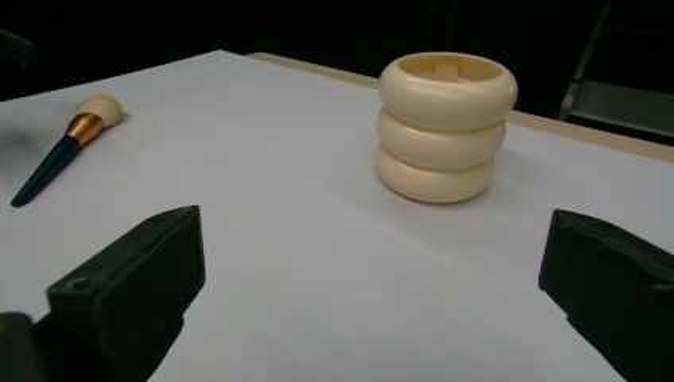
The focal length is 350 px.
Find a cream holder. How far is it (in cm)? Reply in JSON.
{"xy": [447, 91], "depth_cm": 23.2}
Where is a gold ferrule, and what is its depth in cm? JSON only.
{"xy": [85, 126], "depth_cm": 37.6}
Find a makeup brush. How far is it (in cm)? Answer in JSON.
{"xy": [99, 107], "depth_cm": 39.8}
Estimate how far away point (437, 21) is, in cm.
174.0
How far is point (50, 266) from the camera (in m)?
0.237
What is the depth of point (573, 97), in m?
1.419
